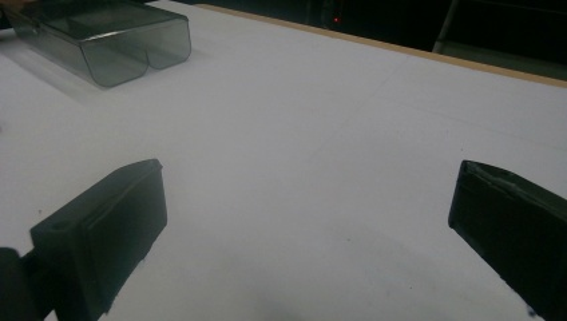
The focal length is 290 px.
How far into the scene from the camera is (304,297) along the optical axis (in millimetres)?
134

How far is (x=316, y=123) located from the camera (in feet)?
0.828

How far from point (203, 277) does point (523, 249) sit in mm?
124

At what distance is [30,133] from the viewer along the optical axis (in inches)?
8.84

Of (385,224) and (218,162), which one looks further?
(218,162)

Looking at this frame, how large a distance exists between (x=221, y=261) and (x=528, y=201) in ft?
0.414

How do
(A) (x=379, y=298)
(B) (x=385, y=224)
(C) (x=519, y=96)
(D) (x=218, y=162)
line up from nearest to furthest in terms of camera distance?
(A) (x=379, y=298)
(B) (x=385, y=224)
(D) (x=218, y=162)
(C) (x=519, y=96)

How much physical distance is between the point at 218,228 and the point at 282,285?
0.159 feet

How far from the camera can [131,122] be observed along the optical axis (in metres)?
0.243

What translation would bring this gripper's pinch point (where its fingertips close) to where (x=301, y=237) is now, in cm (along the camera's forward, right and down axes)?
(4.8, 0.1, 3.6)

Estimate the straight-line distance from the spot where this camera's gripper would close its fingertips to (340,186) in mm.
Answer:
87

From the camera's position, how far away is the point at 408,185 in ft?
0.648

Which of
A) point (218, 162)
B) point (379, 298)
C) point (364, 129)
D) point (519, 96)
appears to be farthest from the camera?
point (519, 96)

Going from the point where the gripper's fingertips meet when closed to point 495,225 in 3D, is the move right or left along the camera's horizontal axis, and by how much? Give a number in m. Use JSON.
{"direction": "right", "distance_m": 0.046}

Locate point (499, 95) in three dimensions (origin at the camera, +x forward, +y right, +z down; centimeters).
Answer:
(32.0, 24.0, -7.2)

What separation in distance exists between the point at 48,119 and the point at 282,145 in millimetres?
198

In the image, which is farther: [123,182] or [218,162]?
[218,162]

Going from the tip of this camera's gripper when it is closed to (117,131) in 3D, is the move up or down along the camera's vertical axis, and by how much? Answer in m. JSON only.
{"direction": "up", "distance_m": 0.029}

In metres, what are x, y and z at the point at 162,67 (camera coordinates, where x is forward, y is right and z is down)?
(0.329, -0.137, -0.105)

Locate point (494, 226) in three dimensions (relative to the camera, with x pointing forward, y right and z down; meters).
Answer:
(0.074, 0.054, 0.017)

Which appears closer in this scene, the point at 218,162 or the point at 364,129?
the point at 218,162

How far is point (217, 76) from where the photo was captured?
32.0 cm

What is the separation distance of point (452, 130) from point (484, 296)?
158 mm

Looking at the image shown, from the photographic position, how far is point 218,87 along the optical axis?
0.300 m

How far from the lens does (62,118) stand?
0.243 meters

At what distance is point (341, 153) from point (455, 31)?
5.153 feet

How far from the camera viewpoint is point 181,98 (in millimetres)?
278
